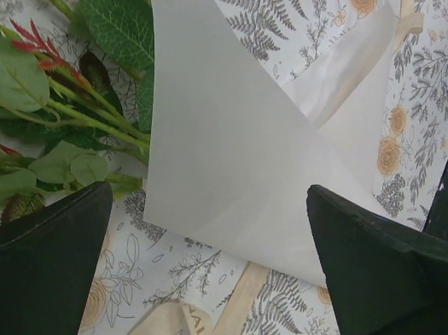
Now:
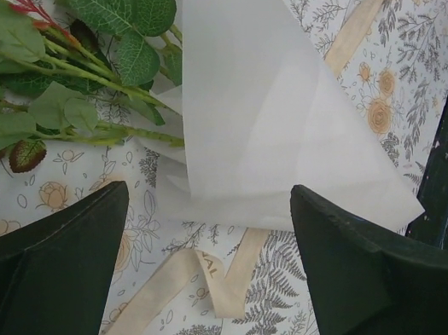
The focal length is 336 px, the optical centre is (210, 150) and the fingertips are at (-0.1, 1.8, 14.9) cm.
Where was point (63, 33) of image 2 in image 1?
[72, 73]
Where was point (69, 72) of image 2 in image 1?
[75, 121]
